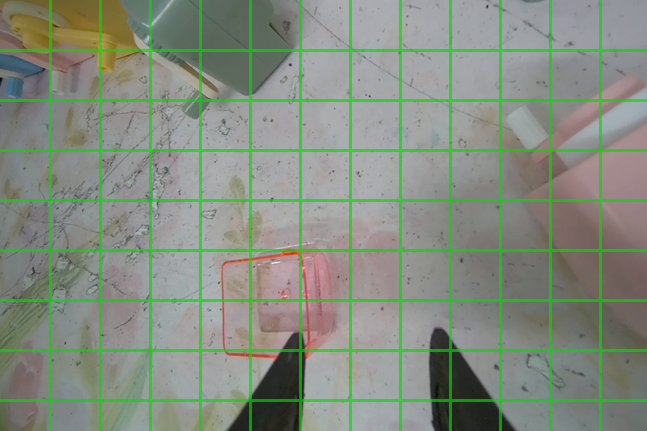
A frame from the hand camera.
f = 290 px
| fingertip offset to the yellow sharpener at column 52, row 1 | left: 23 cm, up: 10 cm, forward: 18 cm |
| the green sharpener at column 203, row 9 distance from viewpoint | 16 cm |
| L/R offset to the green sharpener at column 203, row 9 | left: 9 cm |
